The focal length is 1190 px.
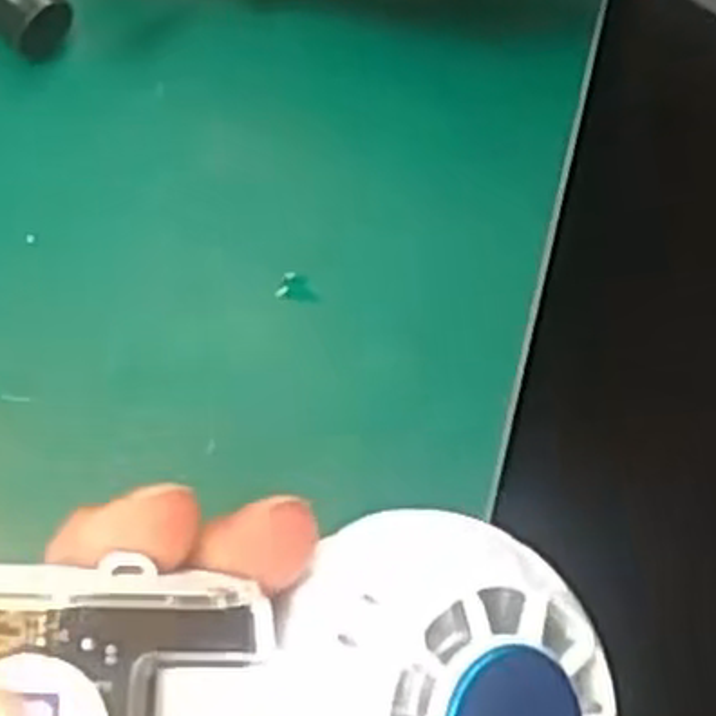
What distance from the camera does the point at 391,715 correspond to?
20.8 centimetres

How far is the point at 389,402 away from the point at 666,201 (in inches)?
4.81

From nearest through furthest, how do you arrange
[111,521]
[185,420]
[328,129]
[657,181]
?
[111,521] < [185,420] < [328,129] < [657,181]

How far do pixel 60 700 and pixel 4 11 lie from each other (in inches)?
8.33

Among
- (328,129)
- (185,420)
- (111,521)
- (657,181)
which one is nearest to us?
(111,521)

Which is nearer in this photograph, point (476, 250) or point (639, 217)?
point (476, 250)

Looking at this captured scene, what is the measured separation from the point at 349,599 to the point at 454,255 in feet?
0.467

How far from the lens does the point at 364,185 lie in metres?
0.344

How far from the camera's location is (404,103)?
13.95 inches

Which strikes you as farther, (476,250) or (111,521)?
(476,250)

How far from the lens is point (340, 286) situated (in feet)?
1.093

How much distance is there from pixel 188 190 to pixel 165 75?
4.0 centimetres

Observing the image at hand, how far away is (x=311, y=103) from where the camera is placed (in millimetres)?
353

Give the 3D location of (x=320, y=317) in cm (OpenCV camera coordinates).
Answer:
(-1.0, -1.1, 32.9)

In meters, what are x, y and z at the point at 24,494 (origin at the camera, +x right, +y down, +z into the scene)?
(-0.085, 0.035, 0.302)

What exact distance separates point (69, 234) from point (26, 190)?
0.77 inches

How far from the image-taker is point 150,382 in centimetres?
31.7

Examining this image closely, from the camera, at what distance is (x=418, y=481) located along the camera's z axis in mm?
317

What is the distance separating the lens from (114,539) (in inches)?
8.17

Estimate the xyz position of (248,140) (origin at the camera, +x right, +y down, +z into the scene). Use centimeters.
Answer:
(-3.2, -6.4, 34.7)

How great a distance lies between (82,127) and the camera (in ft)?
1.114

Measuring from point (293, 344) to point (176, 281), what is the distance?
37 millimetres

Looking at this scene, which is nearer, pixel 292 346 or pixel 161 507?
pixel 161 507
